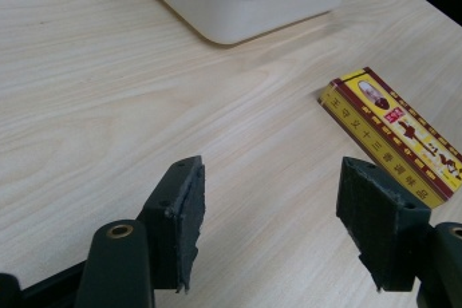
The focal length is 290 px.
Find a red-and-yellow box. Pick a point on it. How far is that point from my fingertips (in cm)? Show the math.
Where the fingertips would meet: pixel (271, 180), depth ≈ 11.4 cm
Red-and-yellow box: pixel (395, 135), depth ≈ 21.6 cm
Ahead = object depth − fingertip depth = 21.6 − 11.4 = 10.2 cm
Right of the fingertips ≈ 10.2 cm
Down from the fingertips ≈ -2.6 cm
Total distance = √(ahead² + right² + down²) = √(10.2² + 10.2² + (-2.6)²) = 14.7 cm
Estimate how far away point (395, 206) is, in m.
0.07
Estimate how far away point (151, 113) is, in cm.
18.5
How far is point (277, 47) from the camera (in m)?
0.27
